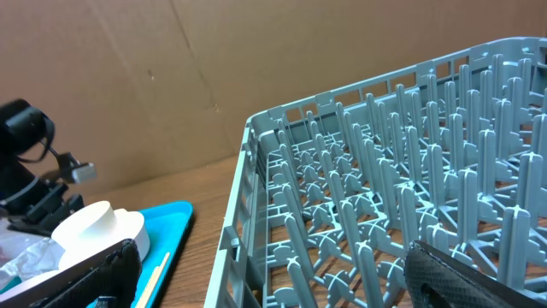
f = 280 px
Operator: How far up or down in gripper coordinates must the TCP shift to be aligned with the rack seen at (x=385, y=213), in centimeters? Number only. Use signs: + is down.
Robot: 12.1
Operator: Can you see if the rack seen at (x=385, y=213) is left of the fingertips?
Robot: No
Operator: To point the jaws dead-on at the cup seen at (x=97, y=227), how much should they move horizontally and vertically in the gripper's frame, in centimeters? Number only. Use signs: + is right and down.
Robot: (-23.3, 17.2)
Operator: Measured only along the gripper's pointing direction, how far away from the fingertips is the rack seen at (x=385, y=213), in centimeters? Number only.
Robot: 18.5
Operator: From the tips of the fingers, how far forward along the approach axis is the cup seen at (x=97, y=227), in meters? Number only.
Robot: 0.220
